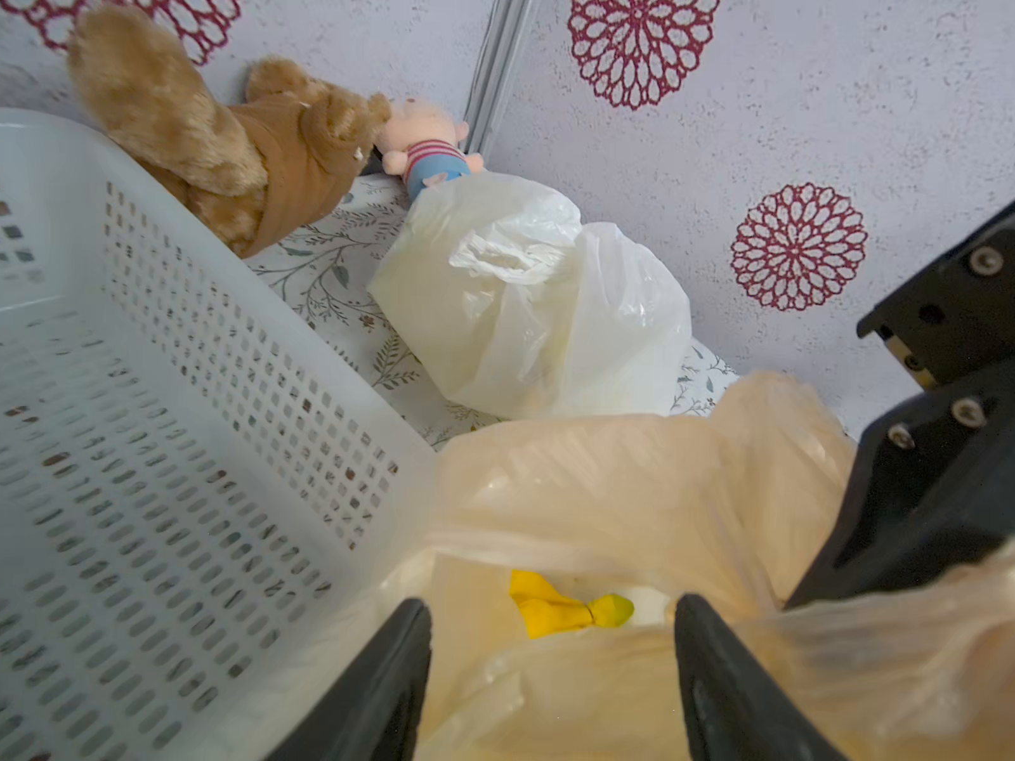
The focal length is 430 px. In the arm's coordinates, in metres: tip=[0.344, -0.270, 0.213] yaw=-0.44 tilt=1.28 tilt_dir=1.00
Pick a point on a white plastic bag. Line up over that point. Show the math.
White plastic bag: pixel (532, 295)
Spot straight below the gripper: (410, 741)
Offset right in the picture ≈ 0.014 m
Offset up in the picture ≈ 0.247 m
Picture right, in the arm's axes = (cos(yaw), sin(yaw)) = (cos(-0.44), sin(-0.44)) = (0.905, -0.426)
Picture up, in the arm's axes = (-sin(yaw), cos(yaw)) = (0.426, 0.905)
Move = offset right × picture right + offset up × picture up = 0.014 × (0.905, -0.426) + 0.247 × (0.426, 0.905) = (0.118, 0.218) m
New position = tip + move = (0.344, -0.270) + (0.118, 0.218) = (0.462, -0.052) m
Distance to move = √(0.118² + 0.218²) = 0.248 m
Lined up already (within 0.02 m)? 0.248 ≥ 0.02, so no
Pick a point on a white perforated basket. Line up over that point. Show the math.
White perforated basket: pixel (149, 395)
Spot straight below the gripper: (410, 741)
Offset right in the picture ≈ -0.205 m
Offset up in the picture ≈ 0.156 m
Picture right, in the arm's axes = (cos(yaw), sin(yaw)) = (cos(-0.44), sin(-0.44)) = (0.905, -0.426)
Picture up, in the arm's axes = (-sin(yaw), cos(yaw)) = (0.426, 0.905)
Move = offset right × picture right + offset up × picture up = -0.205 × (0.905, -0.426) + 0.156 × (0.426, 0.905) = (-0.119, 0.229) m
New position = tip + move = (0.344, -0.270) + (-0.119, 0.229) = (0.225, -0.041) m
Distance to move = √((-0.119)² + 0.229²) = 0.258 m
Lined up already (within 0.02 m)? 0.258 ≥ 0.02, so no
